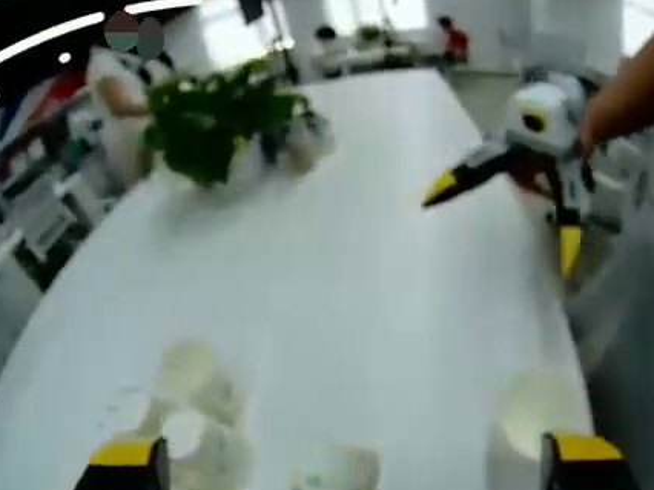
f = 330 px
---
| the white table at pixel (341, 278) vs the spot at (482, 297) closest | the spot at (482, 297) |
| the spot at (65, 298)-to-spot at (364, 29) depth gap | 273.7 cm |
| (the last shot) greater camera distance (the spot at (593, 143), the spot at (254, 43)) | the spot at (254, 43) |
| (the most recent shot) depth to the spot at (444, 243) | 45.1 cm |
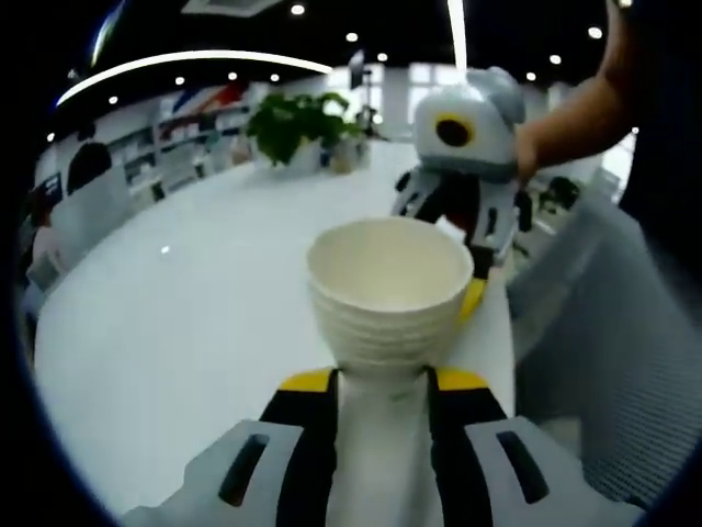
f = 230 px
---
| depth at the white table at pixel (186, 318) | 19.8 cm |
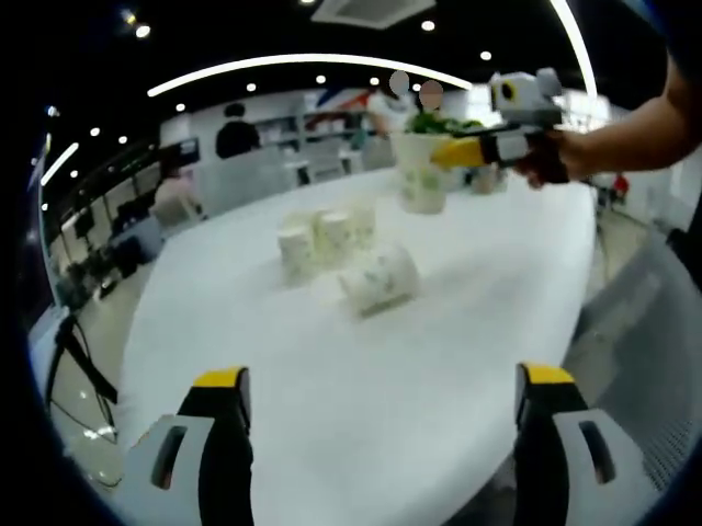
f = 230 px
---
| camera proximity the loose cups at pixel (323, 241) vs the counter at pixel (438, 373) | the counter |
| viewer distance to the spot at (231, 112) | 170.6 cm |
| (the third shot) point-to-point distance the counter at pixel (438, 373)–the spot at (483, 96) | 639.5 cm |
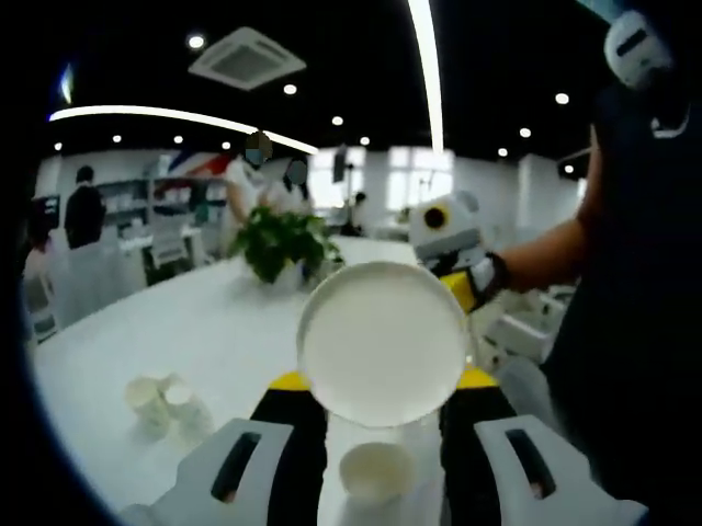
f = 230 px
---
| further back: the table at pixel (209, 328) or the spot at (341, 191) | the spot at (341, 191) |
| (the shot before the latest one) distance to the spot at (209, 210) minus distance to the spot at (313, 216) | 49.1 cm |
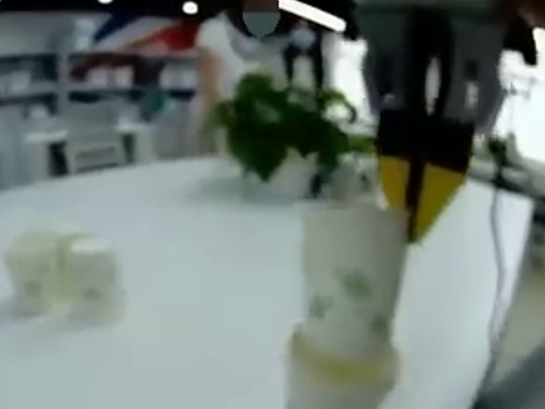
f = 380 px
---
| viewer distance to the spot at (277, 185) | 92.1 cm |
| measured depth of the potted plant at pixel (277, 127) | 81.8 cm |
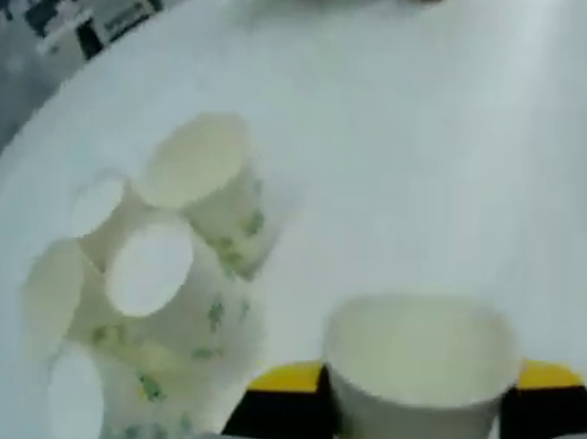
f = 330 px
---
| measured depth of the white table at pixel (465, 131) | 26.3 cm |
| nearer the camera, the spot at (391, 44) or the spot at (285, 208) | the spot at (285, 208) |
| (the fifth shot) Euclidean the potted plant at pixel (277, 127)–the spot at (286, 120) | 2.5 cm |
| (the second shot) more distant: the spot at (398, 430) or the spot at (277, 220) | the spot at (277, 220) |
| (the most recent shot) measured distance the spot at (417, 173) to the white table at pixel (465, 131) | 7.3 cm |
